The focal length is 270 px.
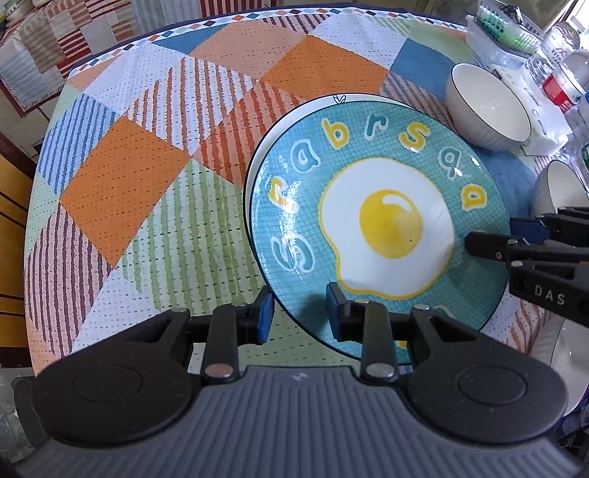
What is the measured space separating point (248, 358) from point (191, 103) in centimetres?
25.9

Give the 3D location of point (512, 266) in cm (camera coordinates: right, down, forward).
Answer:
(12.1, 2.2, 11.9)

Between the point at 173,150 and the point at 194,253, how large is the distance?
109mm

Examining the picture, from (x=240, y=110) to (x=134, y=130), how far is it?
0.395 feet

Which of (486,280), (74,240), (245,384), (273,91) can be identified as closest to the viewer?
(245,384)

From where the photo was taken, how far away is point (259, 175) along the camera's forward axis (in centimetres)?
16.7

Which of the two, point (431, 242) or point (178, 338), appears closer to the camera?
point (178, 338)

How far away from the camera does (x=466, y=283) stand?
170mm

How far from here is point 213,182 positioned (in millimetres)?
235

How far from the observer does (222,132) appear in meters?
0.252

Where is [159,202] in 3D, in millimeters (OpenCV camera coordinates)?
(-124, -23, 225)

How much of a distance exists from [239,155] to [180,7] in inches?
40.13

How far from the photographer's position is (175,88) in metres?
0.271

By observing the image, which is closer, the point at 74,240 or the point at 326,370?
the point at 326,370

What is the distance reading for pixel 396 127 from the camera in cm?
19.3

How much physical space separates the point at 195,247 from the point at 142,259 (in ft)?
0.166

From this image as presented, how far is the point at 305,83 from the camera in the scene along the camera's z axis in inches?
11.06

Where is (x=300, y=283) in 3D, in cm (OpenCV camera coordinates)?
(0.1, 3.3, 16.1)

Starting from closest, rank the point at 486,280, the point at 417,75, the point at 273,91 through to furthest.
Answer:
the point at 486,280 → the point at 273,91 → the point at 417,75

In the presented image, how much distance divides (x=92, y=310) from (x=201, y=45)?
0.348 m

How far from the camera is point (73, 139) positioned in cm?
24.3

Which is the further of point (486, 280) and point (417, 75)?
point (417, 75)

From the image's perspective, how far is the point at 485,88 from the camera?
0.821 ft
